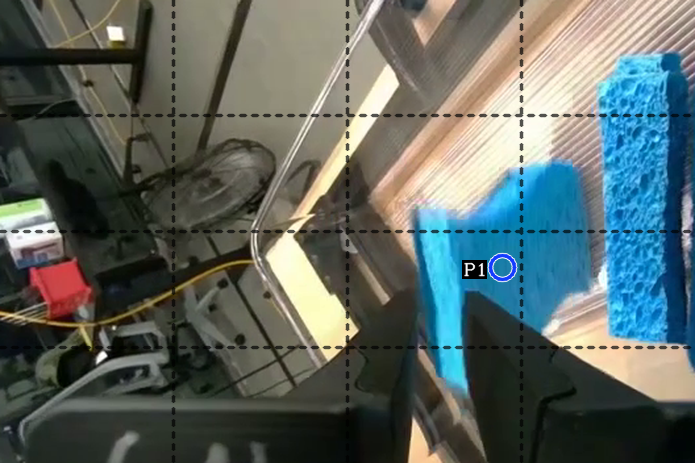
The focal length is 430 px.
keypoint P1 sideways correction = right by 24 mm
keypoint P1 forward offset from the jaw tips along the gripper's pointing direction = 44 mm
